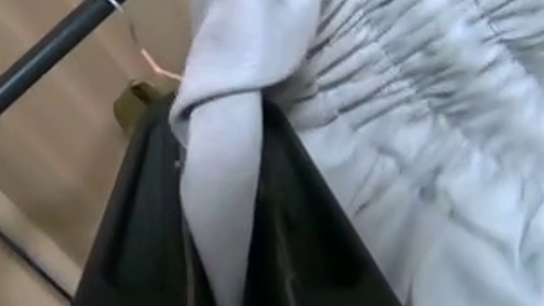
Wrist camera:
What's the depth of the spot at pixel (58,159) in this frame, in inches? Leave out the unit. 29.1
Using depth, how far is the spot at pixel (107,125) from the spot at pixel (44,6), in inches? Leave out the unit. 6.7
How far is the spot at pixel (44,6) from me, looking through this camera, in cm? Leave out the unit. 67.2
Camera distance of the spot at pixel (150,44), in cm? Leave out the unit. 76.2
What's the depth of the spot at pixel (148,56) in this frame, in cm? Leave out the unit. 74.5
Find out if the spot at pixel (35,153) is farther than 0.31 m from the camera yes
